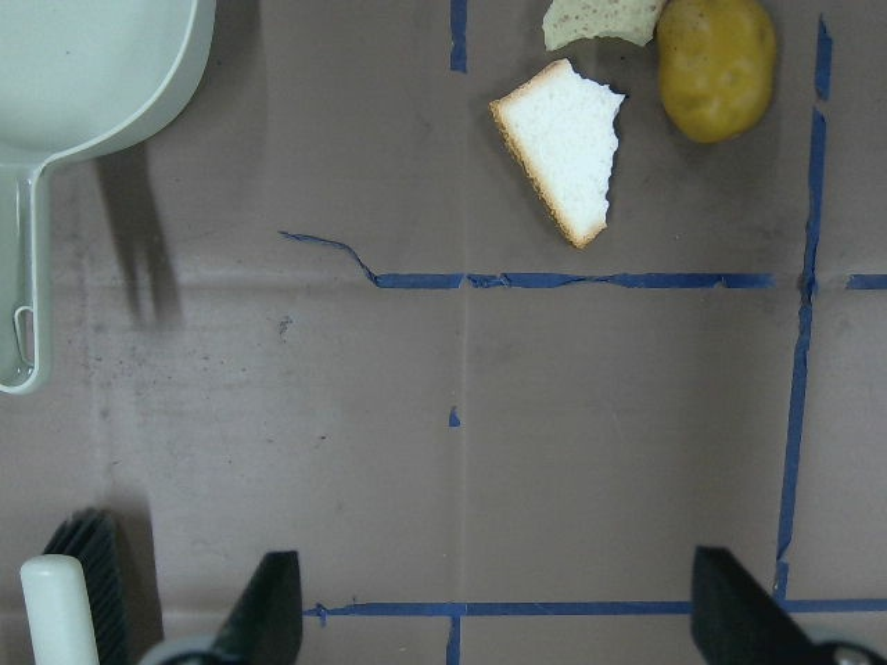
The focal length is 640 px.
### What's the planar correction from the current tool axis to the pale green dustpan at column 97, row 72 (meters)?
It's 0.236 m to the left and 0.195 m up.

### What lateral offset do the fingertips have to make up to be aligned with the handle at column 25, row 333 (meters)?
Approximately 0.257 m to the left.

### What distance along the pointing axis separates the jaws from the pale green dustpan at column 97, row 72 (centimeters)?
27.2 cm.

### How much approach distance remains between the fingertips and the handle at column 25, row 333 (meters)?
0.217 m.

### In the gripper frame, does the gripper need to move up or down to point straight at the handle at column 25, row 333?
To aim directly at the handle at column 25, row 333, the end effector must shift, in its own frame, up.

